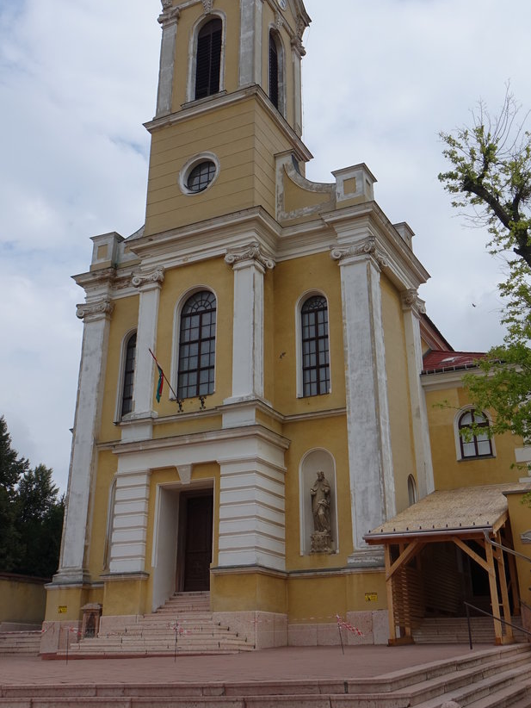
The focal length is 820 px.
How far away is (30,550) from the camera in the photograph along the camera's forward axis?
38674 millimetres

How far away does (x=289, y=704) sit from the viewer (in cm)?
1010

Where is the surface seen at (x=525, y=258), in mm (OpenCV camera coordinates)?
(4414, -1620, 13922)

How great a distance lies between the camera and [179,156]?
94.5 feet

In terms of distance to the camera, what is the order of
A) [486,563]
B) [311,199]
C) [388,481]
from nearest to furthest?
[486,563] → [388,481] → [311,199]

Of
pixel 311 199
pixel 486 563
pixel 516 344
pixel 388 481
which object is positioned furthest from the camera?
pixel 311 199

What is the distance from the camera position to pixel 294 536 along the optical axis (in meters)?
23.6

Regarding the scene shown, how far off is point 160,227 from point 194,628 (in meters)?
13.1

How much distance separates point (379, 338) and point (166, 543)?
8604mm

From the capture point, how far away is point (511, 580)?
71.8 feet

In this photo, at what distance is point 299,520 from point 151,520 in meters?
4.24

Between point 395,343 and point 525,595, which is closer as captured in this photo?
point 525,595

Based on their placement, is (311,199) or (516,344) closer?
(516,344)

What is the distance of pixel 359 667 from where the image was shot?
41.8ft

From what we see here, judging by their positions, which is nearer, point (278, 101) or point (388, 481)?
point (388, 481)

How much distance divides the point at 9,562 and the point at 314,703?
2981 cm

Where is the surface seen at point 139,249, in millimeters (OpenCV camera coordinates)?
(-4239, -3531, 27490)

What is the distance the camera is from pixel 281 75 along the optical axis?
31489mm

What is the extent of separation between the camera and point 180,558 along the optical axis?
980 inches

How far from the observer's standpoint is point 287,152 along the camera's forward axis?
2860 centimetres

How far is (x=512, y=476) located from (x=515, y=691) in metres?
13.8

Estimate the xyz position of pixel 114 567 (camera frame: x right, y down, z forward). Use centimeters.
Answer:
(-430, 601, 2375)

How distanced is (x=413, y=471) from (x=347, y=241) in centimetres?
737
